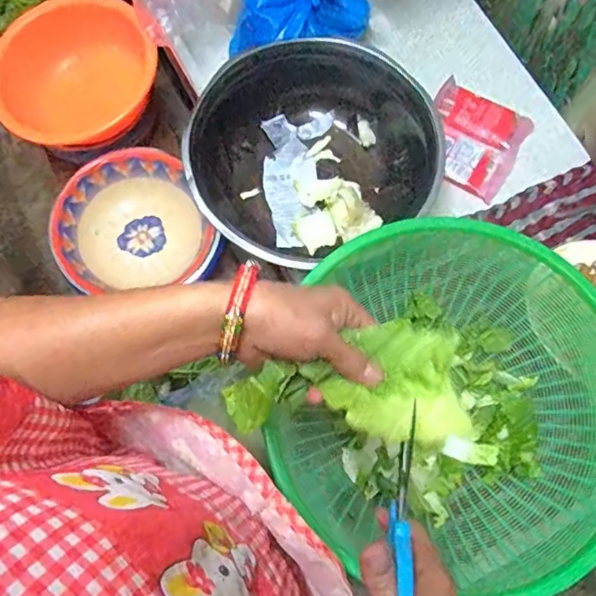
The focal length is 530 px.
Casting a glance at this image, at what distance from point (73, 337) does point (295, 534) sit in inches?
7.73

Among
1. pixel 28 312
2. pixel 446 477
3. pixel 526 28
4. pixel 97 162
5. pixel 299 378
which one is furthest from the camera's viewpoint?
pixel 97 162

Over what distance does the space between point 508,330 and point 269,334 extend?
1.175ft

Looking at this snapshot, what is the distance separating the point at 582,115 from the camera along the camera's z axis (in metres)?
0.72

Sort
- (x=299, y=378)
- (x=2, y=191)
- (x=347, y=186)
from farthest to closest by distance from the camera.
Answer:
(x=2, y=191) → (x=347, y=186) → (x=299, y=378)

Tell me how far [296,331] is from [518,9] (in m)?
0.68

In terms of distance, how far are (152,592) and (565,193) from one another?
0.65m

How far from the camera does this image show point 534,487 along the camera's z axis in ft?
1.81

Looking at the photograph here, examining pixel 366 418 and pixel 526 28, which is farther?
pixel 526 28

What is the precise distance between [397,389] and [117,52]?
889 millimetres

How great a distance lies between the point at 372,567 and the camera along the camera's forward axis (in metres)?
0.30

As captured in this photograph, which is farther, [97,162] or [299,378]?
[97,162]

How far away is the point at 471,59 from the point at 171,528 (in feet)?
2.45

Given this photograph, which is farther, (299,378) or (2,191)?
(2,191)

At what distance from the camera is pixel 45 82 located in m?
0.96

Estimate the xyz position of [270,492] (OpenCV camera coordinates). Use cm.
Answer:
(-1.9, 13.6, 37.2)

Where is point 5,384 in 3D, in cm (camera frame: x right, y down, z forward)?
(-15.4, 4.6, 28.0)

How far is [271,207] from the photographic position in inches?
26.33

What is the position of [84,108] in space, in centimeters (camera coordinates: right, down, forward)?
(-40.8, -36.3, 101.7)

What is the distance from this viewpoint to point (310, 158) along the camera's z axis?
68.3 centimetres

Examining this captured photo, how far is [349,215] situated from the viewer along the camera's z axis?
64.5cm

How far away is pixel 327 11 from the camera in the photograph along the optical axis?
2.139 ft

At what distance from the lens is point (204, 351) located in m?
0.34
